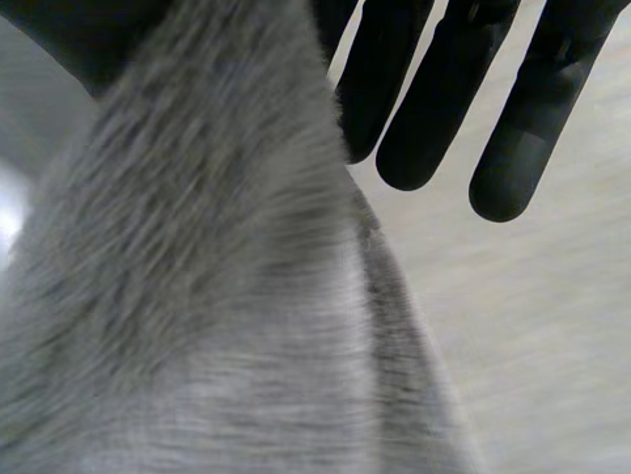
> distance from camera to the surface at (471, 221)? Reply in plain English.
The depth is 0.564 m.
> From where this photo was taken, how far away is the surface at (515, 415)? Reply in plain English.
About 0.543 m.
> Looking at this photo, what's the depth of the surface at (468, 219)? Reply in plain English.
Roughly 0.564 m.
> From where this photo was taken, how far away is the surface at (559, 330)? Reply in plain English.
It's 0.535 m away.
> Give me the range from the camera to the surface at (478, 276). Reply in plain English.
0.561 m, roughly.
